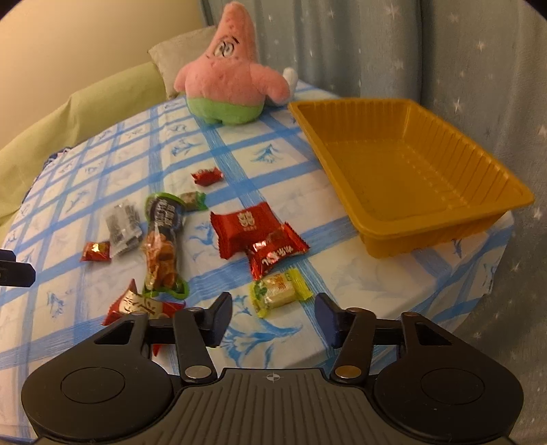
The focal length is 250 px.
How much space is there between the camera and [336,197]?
273 millimetres

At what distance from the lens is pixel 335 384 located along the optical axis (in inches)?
2.13

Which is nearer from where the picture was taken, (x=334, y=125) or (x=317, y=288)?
(x=317, y=288)

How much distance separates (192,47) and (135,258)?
4.585 feet

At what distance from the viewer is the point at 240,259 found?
8.98 inches

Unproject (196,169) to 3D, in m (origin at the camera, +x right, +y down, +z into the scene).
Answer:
(-0.111, -0.098, 0.353)

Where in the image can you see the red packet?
[137,306]

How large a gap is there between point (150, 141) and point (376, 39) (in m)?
0.494

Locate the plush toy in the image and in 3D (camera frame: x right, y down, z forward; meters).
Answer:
[226, 82], at (-0.078, -0.259, 0.370)

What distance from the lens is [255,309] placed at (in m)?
0.192

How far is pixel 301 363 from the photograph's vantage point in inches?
6.27

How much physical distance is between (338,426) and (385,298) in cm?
16.4

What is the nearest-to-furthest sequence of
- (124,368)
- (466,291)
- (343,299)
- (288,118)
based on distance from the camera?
(124,368), (343,299), (466,291), (288,118)

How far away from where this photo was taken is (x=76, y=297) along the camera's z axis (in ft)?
0.725

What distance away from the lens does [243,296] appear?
201 mm

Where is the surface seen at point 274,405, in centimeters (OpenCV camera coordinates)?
(0.0, 3.6, 4.6)

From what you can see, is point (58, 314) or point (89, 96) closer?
point (58, 314)

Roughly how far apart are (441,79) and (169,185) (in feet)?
1.696

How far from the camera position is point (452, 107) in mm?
351
